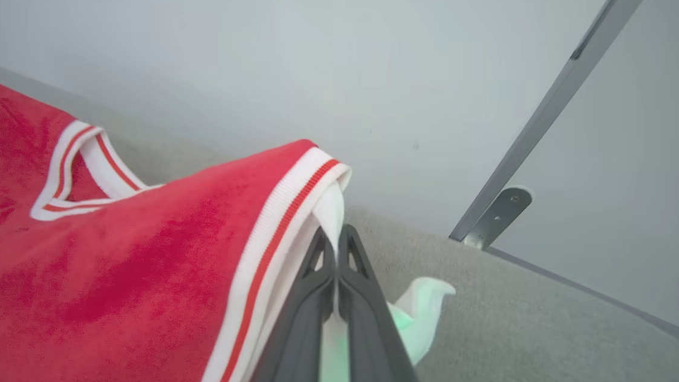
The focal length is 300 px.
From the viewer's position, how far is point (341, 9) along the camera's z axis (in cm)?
28.2

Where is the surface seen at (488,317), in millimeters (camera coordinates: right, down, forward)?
(120, 102, 245)

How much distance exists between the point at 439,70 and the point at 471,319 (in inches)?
9.07

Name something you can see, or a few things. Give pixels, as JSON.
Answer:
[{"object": "slanted metal strip", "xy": [549, 115]}]

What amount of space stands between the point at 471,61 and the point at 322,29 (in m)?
0.15

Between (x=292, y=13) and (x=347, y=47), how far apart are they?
6.7cm

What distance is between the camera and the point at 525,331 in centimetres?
24.3

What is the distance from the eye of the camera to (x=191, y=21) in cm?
33.8

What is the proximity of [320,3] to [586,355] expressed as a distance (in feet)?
1.27

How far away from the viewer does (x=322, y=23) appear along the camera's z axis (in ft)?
0.98

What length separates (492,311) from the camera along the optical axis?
0.807 ft

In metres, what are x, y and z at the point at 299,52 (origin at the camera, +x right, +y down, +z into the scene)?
(-0.046, -0.156, 0.326)

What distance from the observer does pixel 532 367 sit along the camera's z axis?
225mm

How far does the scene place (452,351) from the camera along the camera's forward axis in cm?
22.1

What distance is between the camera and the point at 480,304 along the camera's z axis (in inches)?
9.75
